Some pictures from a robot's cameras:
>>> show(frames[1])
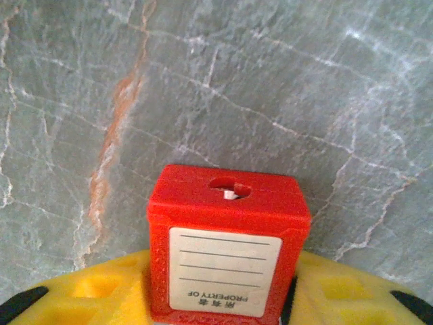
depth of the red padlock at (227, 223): 6.6 centimeters.
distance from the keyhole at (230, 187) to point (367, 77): 4.4 centimeters.
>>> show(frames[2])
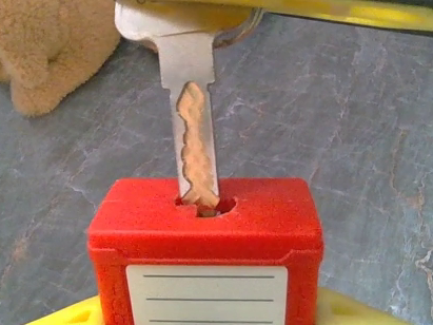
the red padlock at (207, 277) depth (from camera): 7.0 centimeters.
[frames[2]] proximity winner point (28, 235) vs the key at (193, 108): The key at (193, 108).
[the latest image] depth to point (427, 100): 33.9 centimeters.
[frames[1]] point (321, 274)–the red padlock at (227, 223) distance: 2.9 centimeters.
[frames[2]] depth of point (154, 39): 7.3 centimeters.
